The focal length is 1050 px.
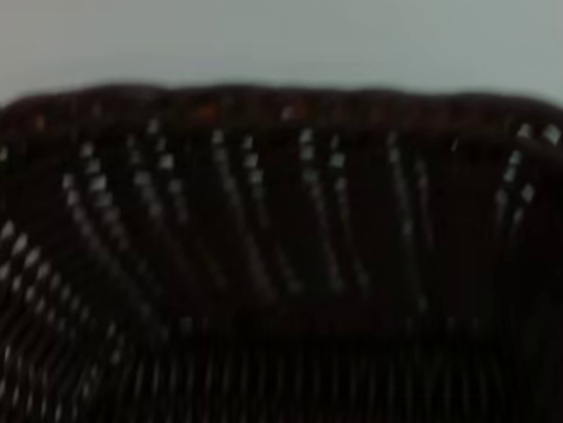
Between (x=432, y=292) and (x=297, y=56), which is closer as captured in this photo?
(x=432, y=292)

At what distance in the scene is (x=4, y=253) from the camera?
0.32m

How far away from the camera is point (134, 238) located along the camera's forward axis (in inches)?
13.03

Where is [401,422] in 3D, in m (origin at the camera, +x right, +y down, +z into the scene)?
(0.038, 0.067, 0.336)

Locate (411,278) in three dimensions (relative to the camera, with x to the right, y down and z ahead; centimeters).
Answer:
(4.1, 2.1, 33.1)

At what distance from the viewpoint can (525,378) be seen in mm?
325

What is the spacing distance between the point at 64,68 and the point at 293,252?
0.517ft

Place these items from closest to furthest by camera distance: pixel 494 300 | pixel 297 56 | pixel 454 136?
1. pixel 454 136
2. pixel 494 300
3. pixel 297 56

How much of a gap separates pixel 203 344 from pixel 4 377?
0.212 ft

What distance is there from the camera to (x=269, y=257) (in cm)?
33.3

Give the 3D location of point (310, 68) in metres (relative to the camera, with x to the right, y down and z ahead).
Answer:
(0.011, -0.056, 0.412)

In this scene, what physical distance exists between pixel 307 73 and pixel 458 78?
0.195 ft

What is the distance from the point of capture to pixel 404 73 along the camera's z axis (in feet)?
1.32

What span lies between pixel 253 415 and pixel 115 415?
4.7cm

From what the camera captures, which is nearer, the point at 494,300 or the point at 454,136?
the point at 454,136

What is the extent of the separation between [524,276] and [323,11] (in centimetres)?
16.8

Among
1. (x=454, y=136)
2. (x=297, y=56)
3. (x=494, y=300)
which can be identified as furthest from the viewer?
(x=297, y=56)

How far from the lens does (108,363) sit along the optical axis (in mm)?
367

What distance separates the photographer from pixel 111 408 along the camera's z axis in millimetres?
361

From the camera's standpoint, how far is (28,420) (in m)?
0.34

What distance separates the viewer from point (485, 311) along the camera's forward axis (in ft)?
1.10

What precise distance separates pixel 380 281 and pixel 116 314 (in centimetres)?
9.1

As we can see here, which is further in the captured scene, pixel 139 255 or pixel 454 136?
pixel 139 255
